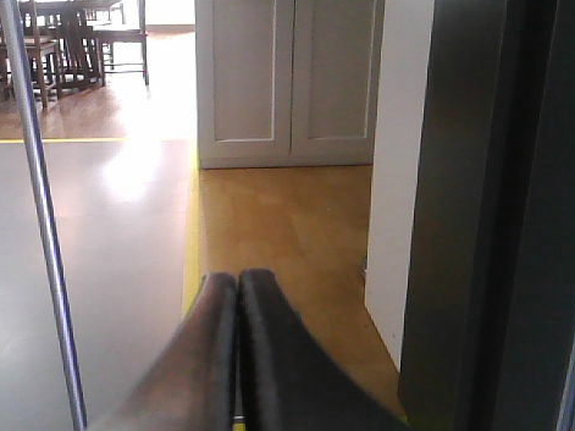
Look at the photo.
Q: Determine whether the spot at pixel (121, 310) is located at a distance greater than 4 feet from the camera. Reply YES or NO.
A: YES.
Q: please estimate depth for the spot at pixel (344, 25)
No need to be exact. Answer in a sentence.
A: It's about 10 feet away.
Q: Estimate how far from the lens the spot at pixel (27, 365) is. No need to be exact. Answer in a sentence.
A: The depth is 6 feet.
Q: Please give distance of the spot at pixel (277, 230) from the spot at pixel (487, 184). No need to be exact. Tell me briefly.
A: Just about 7 feet.
Q: Give the depth of the spot at pixel (277, 230) relative to the camera. No need to be exact. Answer in a sentence.
A: I'd say 8 feet.
Q: Work out which of the spot at pixel (237, 337) and the spot at pixel (183, 407) is closer to the camera. Answer in a sentence.
A: It's the spot at pixel (183, 407).
